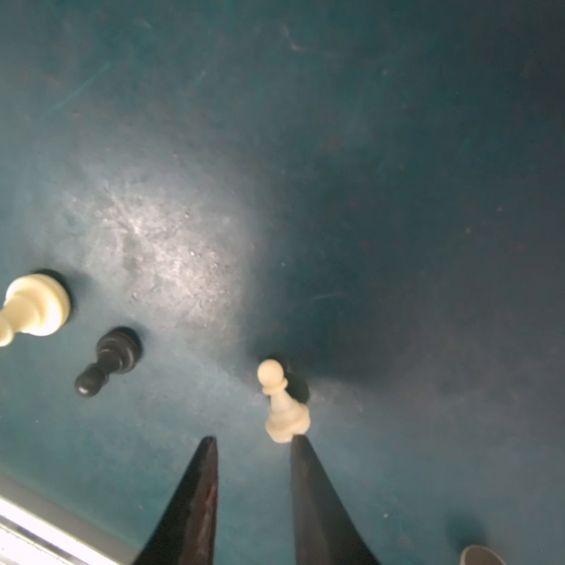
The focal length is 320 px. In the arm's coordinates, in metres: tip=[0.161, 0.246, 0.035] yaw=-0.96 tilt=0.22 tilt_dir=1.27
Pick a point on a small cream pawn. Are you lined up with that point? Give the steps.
Small cream pawn: at (36, 310)
Going straight down, the gripper lands at: (254, 397)
Offset right in the picture: about -0.076 m
Offset up in the picture: about 0.033 m
Picture right, in the arm's axes = (cos(yaw), sin(yaw)) = (cos(-0.96), sin(-0.96)) = (0.574, -0.819)
Picture up, in the arm's axes = (-sin(yaw), cos(yaw)) = (0.819, 0.574)
Move = offset right * picture right + offset up * picture up = -0.076 * (0.574, -0.819) + 0.033 * (0.819, 0.574) = (-0.017, 0.081) m
Target = tip + move = (0.161, 0.246) + (-0.017, 0.081) = (0.144, 0.327) m
Length of the move = sqrt((-0.017)^2 + 0.081^2) = 0.083 m
Lined up (within 0.02 m)? 0.083 >= 0.02, so no
